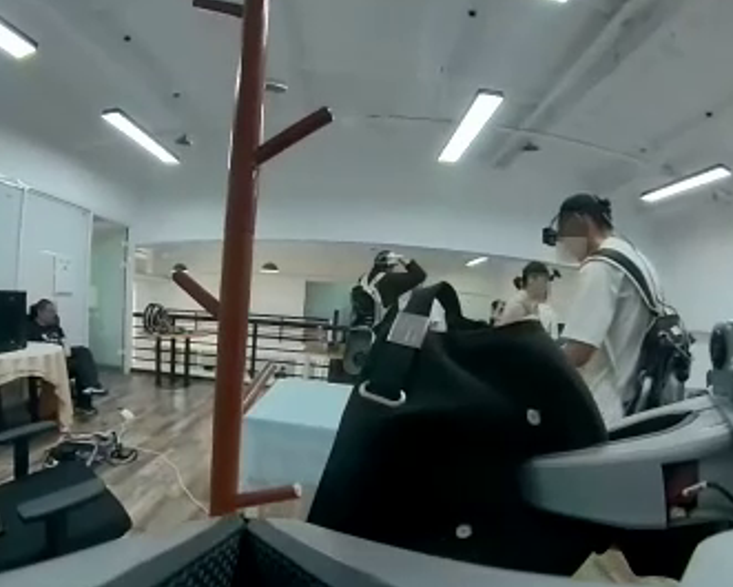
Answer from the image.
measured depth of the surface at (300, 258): 4.85 metres
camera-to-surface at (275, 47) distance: 2.94 metres
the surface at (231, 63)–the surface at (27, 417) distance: 4.01 metres
